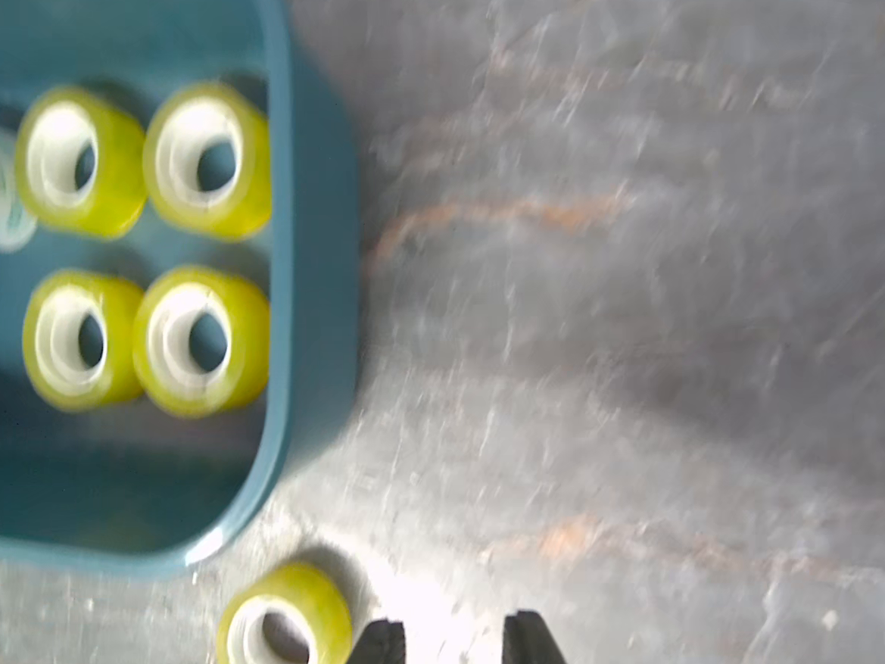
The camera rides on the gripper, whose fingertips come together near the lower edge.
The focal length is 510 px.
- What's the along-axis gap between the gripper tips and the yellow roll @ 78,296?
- Still 12.5 centimeters.
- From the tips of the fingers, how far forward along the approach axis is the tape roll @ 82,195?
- The tape roll @ 82,195 is 13.8 centimeters ahead.
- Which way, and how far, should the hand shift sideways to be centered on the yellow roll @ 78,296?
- 14.7 centimeters left, approximately.
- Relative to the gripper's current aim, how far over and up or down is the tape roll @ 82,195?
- The offset is 14.3 centimeters left and 5.7 centimeters up.
